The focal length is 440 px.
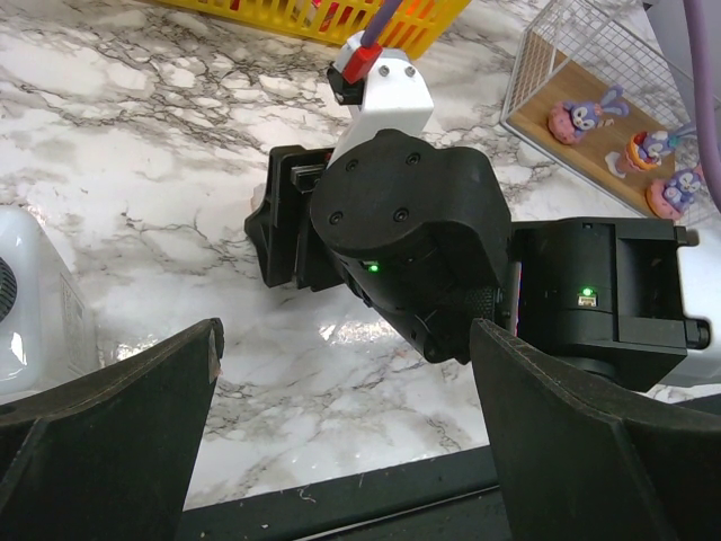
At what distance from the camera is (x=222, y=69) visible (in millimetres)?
420

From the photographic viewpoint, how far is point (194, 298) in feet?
1.13

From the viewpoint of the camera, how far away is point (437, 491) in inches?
14.69

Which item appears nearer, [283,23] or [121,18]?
[121,18]

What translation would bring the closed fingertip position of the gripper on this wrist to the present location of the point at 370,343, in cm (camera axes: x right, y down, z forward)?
(1.2, 4.1, 24.1)

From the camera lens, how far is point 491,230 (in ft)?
0.56

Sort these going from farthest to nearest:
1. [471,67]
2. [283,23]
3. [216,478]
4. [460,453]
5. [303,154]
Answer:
[471,67] > [283,23] > [460,453] > [216,478] > [303,154]

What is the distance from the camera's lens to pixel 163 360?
108 mm

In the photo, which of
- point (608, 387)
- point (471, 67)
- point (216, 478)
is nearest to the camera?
point (608, 387)

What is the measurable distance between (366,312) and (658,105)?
66.3 centimetres

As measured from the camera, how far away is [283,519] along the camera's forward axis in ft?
1.06

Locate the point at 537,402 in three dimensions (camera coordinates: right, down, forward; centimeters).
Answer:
(3.7, 2.7, 9.3)

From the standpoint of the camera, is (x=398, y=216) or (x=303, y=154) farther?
(x=303, y=154)

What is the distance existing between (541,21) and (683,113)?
1.017 ft

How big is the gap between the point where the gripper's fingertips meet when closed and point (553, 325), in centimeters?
9.8

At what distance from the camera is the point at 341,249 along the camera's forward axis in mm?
169

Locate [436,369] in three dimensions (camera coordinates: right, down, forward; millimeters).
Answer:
(67, 86, 408)

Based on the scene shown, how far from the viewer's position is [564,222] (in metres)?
0.21

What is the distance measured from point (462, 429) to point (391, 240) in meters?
0.29

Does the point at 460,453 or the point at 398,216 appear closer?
the point at 398,216

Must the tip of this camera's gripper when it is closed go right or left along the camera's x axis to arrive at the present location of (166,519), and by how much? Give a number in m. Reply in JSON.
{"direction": "left", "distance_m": 0.043}

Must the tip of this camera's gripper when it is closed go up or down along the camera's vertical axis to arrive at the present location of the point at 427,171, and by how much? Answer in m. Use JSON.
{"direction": "up", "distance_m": 0.058}

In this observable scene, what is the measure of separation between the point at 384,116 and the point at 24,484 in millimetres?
222

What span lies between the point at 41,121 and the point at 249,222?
7.09 inches

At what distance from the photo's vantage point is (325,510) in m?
0.34

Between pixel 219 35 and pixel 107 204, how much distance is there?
0.689ft

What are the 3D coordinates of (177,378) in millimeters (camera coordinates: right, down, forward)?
(-49, 27, 116)
